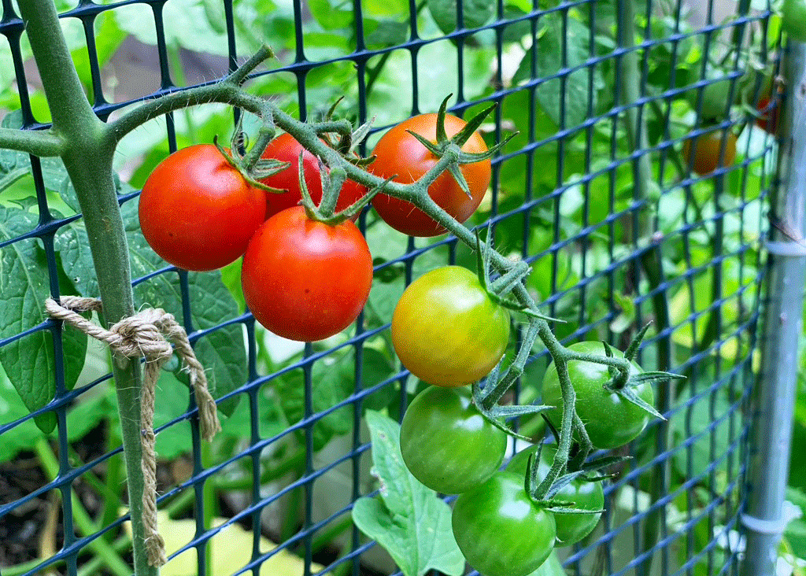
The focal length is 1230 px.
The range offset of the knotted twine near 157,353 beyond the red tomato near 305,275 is 41 mm.
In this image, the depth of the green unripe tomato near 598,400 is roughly 297 mm.
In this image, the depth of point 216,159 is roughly 269 mm.
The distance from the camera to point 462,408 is 289 mm.
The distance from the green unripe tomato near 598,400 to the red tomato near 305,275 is 83 mm.
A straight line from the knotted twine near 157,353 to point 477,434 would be 81 mm long.
